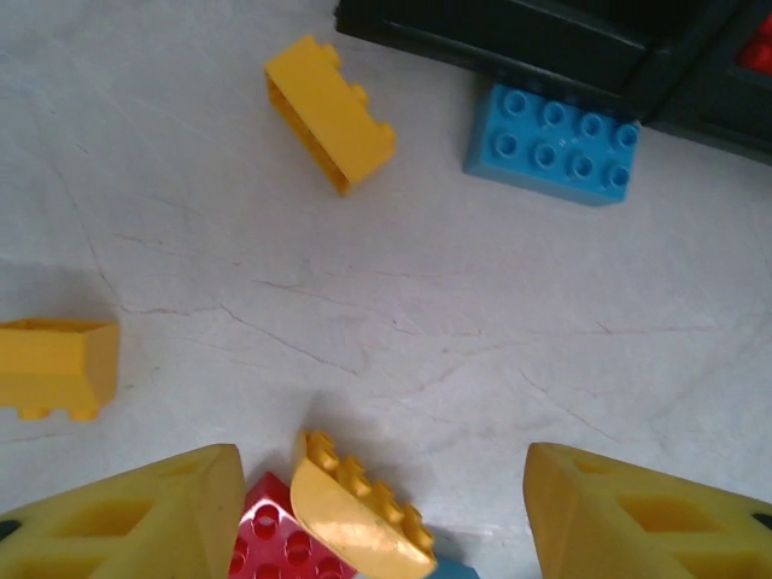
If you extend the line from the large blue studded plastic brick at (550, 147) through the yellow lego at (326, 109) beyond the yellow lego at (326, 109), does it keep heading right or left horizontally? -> left
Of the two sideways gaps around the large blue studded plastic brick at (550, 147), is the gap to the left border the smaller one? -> no
